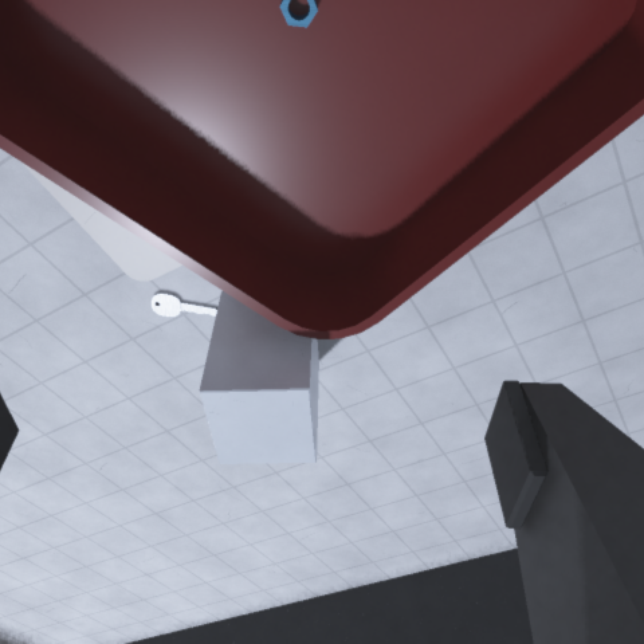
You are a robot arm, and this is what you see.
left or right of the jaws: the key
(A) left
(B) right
A
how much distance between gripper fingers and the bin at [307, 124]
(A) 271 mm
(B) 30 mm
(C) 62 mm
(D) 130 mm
A
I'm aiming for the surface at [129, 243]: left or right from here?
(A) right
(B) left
B
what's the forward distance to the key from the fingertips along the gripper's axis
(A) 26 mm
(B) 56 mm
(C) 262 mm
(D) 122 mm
C
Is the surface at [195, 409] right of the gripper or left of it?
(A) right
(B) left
B
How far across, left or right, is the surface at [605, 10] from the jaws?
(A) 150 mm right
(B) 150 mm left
A
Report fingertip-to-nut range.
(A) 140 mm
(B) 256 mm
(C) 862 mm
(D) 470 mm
B
